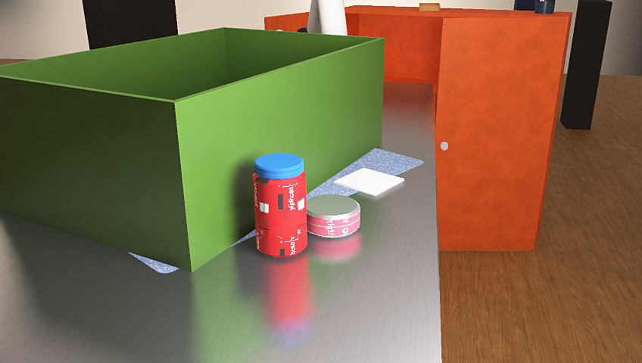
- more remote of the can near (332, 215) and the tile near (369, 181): tile
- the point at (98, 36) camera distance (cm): 204.7
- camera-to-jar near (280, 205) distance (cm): 72.7
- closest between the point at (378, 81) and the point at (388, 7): point at (378, 81)
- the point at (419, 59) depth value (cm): 218.9
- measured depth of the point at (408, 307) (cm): 65.3
